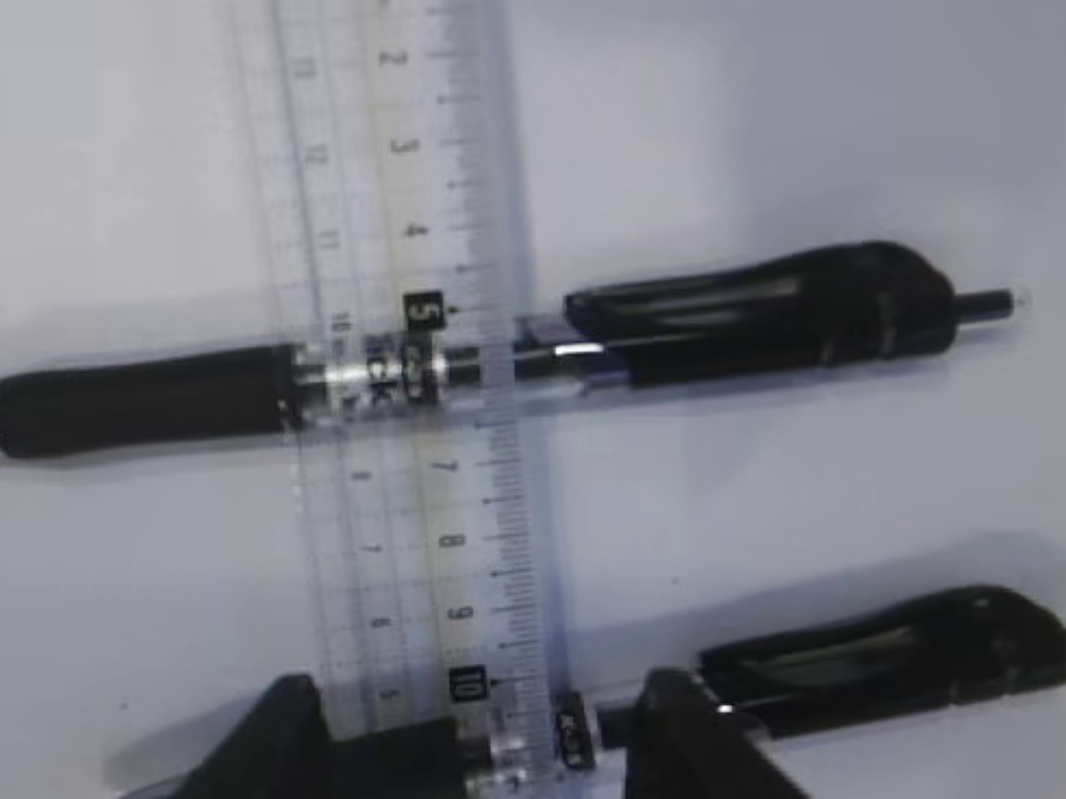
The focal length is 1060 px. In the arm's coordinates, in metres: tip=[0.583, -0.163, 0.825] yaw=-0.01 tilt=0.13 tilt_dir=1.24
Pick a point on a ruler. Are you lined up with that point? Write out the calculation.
Ruler: at (413, 498)
Spot straight below the gripper: (463, 617)
Gap right in the image ≈ -0.006 m
Gap up in the image ≈ 0.016 m
Image right, in the arm's axes = (cos(yaw), sin(yaw)) = (cos(-0.01), sin(-0.01)) = (1.000, -0.010)
Image up, in the arm's axes = (-sin(yaw), cos(yaw)) = (0.010, 1.000)
Move = gap right · image right + gap up · image up = -0.006 · (1.000, -0.010) + 0.016 · (0.010, 1.000) = (-0.006, 0.016) m
Goal = tip + move = (0.583, -0.163) + (-0.006, 0.016) = (0.577, -0.147) m
Distance to move = √((-0.006)² + 0.016²) = 0.017 m
Lined up (within 0.02 m)? 0.017 < 0.02, so yes
